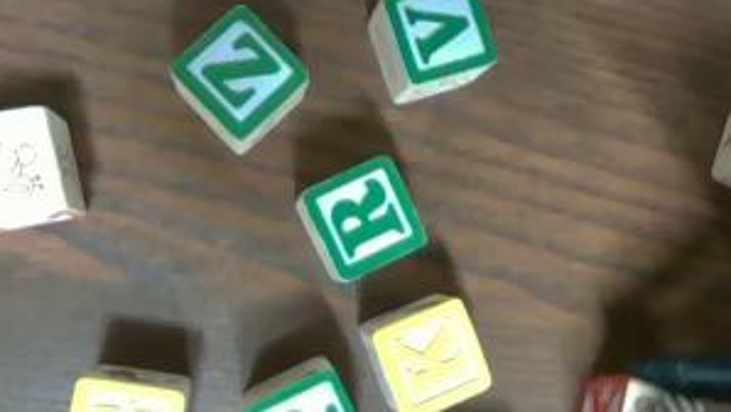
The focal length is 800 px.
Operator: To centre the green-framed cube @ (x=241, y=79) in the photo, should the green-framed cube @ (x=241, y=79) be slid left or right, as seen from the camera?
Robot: right
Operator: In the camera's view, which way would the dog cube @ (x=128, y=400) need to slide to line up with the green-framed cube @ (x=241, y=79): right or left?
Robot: right
